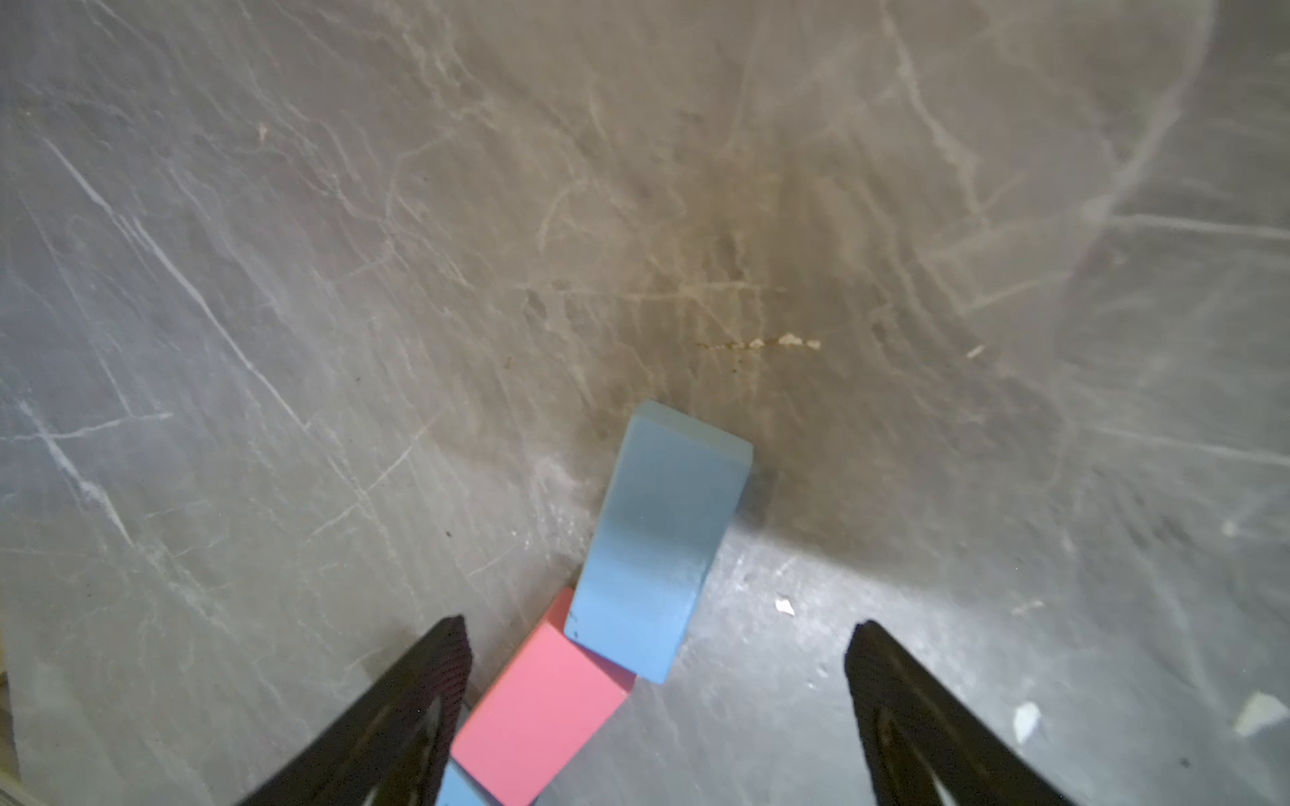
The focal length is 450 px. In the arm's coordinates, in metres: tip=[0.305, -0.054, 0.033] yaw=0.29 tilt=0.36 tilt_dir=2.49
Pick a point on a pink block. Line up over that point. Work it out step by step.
Pink block: pixel (537, 719)
Where the gripper would land: (661, 602)
Error right in the image ~ -0.036 m
Error up in the image ~ -0.040 m
Image right, in the arm's axes = (cos(yaw), sin(yaw)) = (cos(0.29), sin(0.29)) = (0.958, 0.286)
Image up, in the arm's axes = (-sin(yaw), cos(yaw)) = (-0.286, 0.958)
Move = error right * image right + error up * image up = -0.036 * (0.958, 0.286) + (-0.040) * (-0.286, 0.958) = (-0.023, -0.049) m
Target = tip + move = (0.305, -0.054) + (-0.023, -0.049) = (0.282, -0.103) m
Length of the move = sqrt((-0.023)**2 + (-0.049)**2) = 0.054 m
Lined up already (within 0.02 m)? 0.054 >= 0.02, so no
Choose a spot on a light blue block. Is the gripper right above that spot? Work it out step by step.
Light blue block: pixel (660, 537)
Where the gripper would land: (661, 602)
Error right in the image ~ -0.001 m
Error up in the image ~ 0.016 m
Image right, in the arm's axes = (cos(yaw), sin(yaw)) = (cos(0.29), sin(0.29)) = (0.958, 0.286)
Image up, in the arm's axes = (-sin(yaw), cos(yaw)) = (-0.286, 0.958)
Move = error right * image right + error up * image up = -0.001 * (0.958, 0.286) + 0.016 * (-0.286, 0.958) = (-0.006, 0.015) m
Target = tip + move = (0.305, -0.054) + (-0.006, 0.015) = (0.299, -0.039) m
Length of the move = sqrt((-0.006)**2 + 0.015**2) = 0.016 m
Lined up (within 0.02 m)? 0.016 < 0.02, so yes
